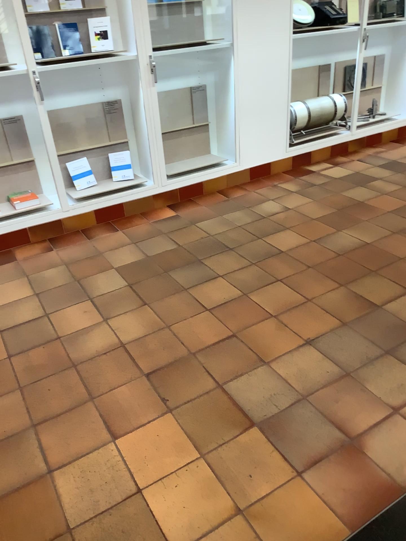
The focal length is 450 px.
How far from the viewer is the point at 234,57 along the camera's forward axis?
3.59 meters

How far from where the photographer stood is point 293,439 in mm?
1681

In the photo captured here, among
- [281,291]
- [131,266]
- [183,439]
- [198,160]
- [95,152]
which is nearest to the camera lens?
[183,439]

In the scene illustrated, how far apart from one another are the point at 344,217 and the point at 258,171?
1162mm

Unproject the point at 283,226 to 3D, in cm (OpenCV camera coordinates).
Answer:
(60, -28, 329)

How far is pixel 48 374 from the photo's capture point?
81.8 inches

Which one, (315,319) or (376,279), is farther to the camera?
(376,279)

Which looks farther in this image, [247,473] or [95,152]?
[95,152]

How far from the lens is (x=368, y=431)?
169cm

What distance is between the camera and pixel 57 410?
6.16ft

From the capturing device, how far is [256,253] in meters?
2.95

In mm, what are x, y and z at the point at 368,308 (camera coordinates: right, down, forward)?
(867, 230, 2350)

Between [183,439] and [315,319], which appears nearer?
[183,439]

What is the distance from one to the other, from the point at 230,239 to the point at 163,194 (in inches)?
37.5

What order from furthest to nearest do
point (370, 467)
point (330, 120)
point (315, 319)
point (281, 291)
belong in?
point (330, 120), point (281, 291), point (315, 319), point (370, 467)

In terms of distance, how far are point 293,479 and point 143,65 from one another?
9.35 ft

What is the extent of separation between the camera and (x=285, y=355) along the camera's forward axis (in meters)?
2.09

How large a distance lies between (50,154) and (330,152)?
284 centimetres

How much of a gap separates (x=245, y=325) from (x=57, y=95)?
2.35m

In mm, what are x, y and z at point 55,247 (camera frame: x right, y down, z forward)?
(-1057, -125, 3230)

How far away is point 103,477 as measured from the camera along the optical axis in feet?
5.24

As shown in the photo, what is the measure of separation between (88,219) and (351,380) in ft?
7.80

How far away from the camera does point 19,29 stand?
2.99 m
